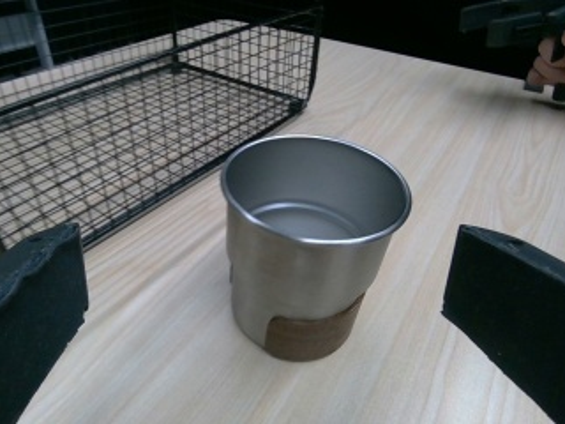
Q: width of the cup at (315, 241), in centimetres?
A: about 6.7 centimetres
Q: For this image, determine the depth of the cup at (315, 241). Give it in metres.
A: about 0.130 metres
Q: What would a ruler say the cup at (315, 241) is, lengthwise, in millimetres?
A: about 107 millimetres
